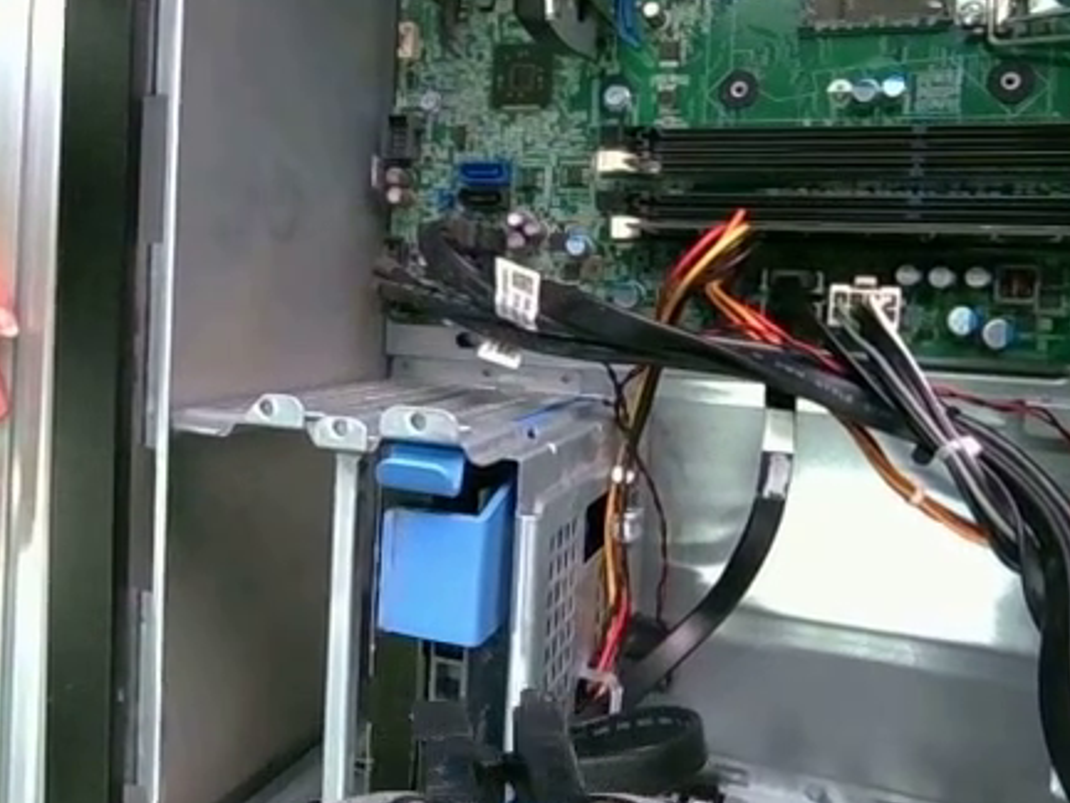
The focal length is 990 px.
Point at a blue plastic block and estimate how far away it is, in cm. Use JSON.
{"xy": [442, 561], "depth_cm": 20.0}
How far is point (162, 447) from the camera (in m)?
0.214
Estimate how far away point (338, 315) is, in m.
0.328
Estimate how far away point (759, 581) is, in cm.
32.5
